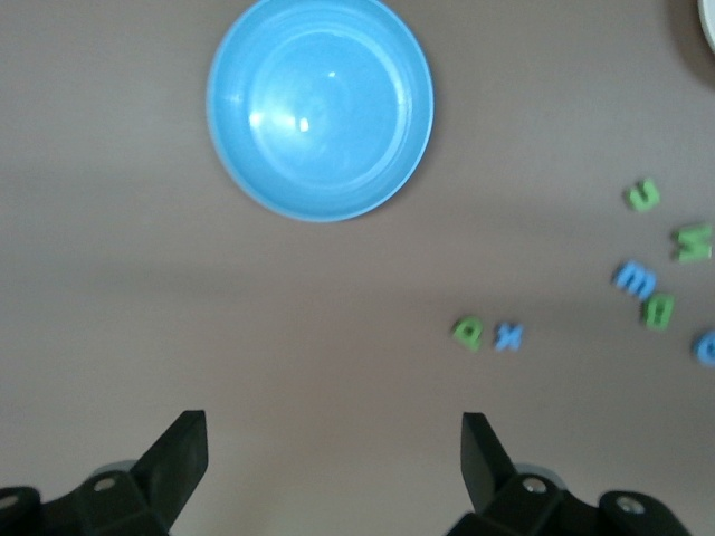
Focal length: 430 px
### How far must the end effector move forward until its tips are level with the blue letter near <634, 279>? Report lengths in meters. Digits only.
0.271

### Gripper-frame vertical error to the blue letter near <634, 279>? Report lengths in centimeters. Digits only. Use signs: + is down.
-3.2

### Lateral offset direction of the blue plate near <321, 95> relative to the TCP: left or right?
left

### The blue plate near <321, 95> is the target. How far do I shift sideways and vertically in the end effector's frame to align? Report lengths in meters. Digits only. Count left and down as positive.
(0.027, -0.204)

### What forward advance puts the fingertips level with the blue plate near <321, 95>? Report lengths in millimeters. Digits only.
251

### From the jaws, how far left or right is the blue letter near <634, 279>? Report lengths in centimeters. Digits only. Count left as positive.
-28.4

